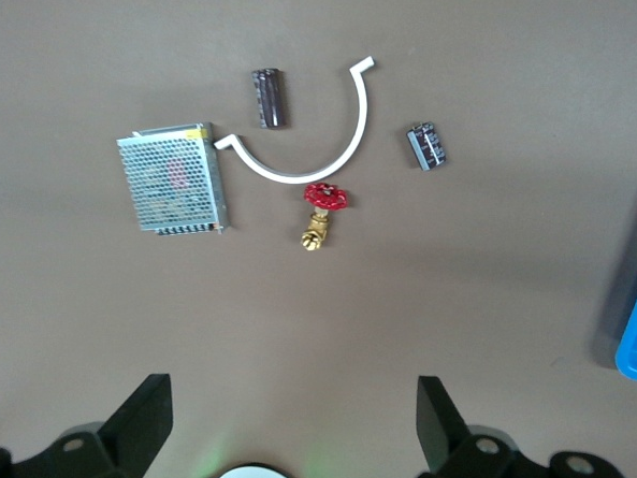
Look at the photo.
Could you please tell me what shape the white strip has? It is curved into an arc, roughly like a half circle, with a bent tab at each end.
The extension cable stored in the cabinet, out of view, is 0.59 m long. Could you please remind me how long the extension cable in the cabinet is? 0.59 m
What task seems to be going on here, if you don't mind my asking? The gripper appears to be positioned over scattered parts, perhaps to pick one up, though it isn't holding anything yet.
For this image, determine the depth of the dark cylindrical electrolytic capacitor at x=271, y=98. Roughly 456 millimeters from the viewpoint.
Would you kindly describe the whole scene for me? Several hardware parts are spread out on a plain greyish-brown surface, including a perforated metal box, a curved white strip, two dark cylinders and a brass valve with a red handle. Two black gripper fingers reach in from the bottom edge, and part of a blue object shows at the right.
